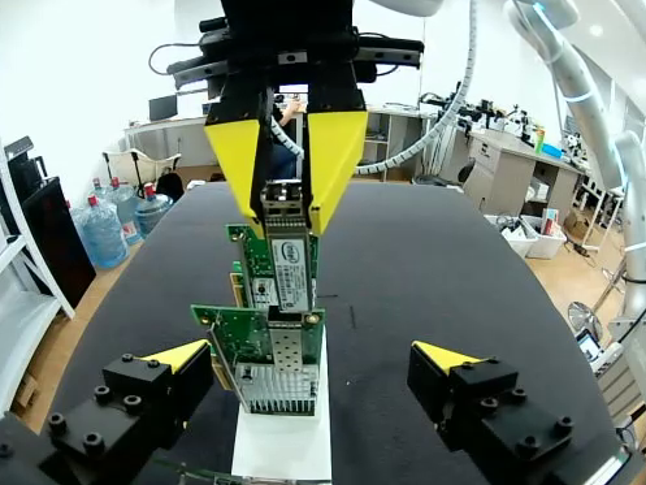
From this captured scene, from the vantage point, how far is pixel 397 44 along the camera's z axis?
0.12m

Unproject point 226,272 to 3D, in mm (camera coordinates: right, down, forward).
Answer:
(-134, 42, 363)

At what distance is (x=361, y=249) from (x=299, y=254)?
1.047 feet

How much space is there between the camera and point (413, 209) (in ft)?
1.78

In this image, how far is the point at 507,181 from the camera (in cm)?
159.8

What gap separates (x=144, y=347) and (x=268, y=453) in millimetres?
182

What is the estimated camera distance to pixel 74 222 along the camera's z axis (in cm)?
118.7

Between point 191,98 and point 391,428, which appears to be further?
point 191,98

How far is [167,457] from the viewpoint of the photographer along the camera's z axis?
0.15m

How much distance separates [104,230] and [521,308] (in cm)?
194.0

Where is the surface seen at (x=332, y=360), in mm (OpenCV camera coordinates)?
(10, 120, 260)

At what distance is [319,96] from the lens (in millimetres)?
121

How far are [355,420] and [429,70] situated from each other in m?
3.16

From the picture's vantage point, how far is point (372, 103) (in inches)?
98.07

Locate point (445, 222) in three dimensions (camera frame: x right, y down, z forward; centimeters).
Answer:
(24.1, -3.9, 50.2)

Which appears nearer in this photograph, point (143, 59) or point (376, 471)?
point (376, 471)

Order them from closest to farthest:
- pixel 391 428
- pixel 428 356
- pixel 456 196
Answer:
1. pixel 428 356
2. pixel 391 428
3. pixel 456 196

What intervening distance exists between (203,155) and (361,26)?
2302 millimetres

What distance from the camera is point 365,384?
238mm

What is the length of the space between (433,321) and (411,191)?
0.38 m

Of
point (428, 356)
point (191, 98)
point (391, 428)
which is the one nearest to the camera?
point (428, 356)

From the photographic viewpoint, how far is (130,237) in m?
1.56

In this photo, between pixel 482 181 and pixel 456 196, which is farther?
pixel 482 181
